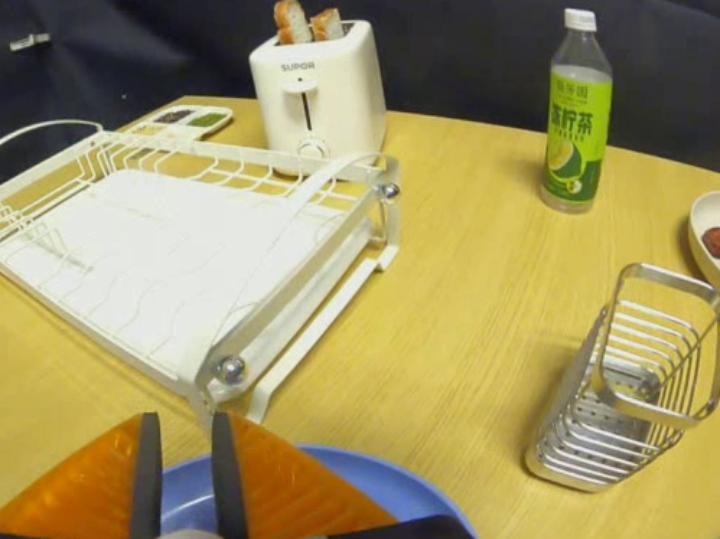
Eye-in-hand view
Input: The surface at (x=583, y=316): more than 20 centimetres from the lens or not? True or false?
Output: True
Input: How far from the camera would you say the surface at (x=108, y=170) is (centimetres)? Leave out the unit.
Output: 54.4
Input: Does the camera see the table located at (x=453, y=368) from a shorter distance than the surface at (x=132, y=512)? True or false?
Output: False
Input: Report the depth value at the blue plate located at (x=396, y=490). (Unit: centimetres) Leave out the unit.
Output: 21.8
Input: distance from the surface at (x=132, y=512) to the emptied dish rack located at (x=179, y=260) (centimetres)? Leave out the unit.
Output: 34.8
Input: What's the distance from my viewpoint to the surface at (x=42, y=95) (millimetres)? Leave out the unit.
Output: 840
